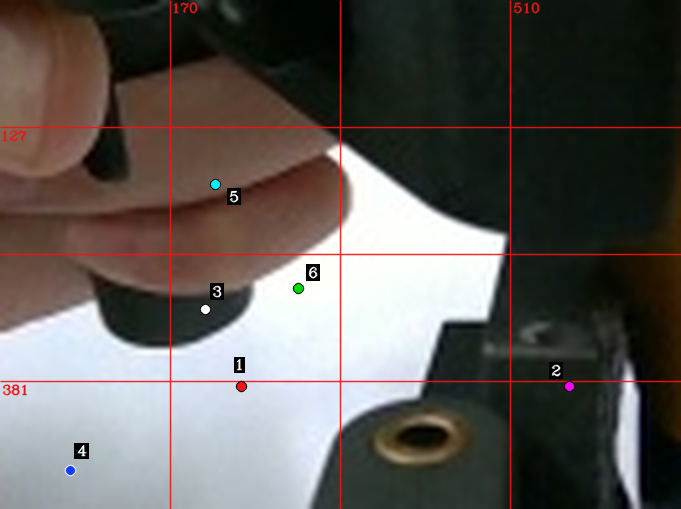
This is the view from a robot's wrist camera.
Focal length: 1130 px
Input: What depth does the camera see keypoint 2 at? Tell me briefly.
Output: The estimated depth of keypoint 2 from the camera is 7.2cm.
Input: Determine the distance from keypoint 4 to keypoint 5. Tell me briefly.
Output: The actual distance between keypoint 4 and keypoint 5 is close to 19.2cm.
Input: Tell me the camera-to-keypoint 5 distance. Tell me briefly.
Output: The z-distance from the camera to keypoint 5 is 16.6cm.
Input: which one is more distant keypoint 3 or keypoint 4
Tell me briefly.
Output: Of keypoint 3 and keypoint 4, the more distant from the viewpoint is keypoint 4.
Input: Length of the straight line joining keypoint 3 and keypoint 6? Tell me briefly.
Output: As the crow flies, keypoint 3 to keypoint 6 is 17.6cm.
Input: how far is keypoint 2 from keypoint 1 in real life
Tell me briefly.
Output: The 3D distance between keypoint 1 and keypoint 2 comes to 27.5cm.
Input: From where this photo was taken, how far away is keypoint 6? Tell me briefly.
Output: The depth of keypoint 6 is 37.3cm.
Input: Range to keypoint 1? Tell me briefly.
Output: Relative to the camera, keypoint 1 sits at a depth of 34.2cm.
